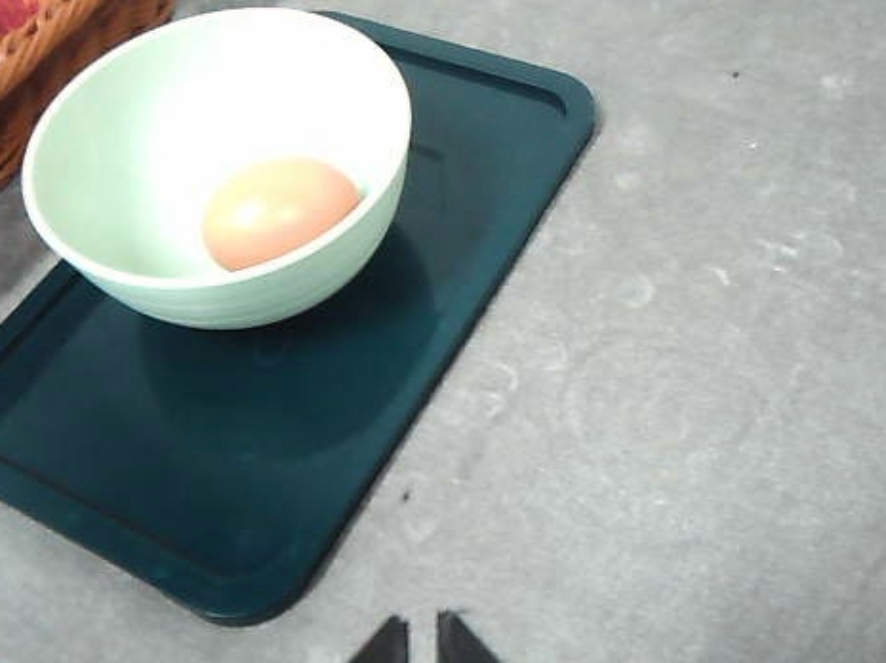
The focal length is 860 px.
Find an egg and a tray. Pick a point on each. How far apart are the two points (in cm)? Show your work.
Egg: pixel (275, 204), depth ≈ 30.2 cm
Tray: pixel (206, 458), depth ≈ 30.1 cm
Offset across the image ≈ 9.2 cm
Depth offset = 30.2 − 30.1 = 0.1 cm
Total distance = √(offset across the image² + depth offset²) = √(9.2² + 0.1²) = 9.2 cm
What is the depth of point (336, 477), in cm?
29.0
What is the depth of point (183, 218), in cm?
34.1
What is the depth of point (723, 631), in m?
0.259
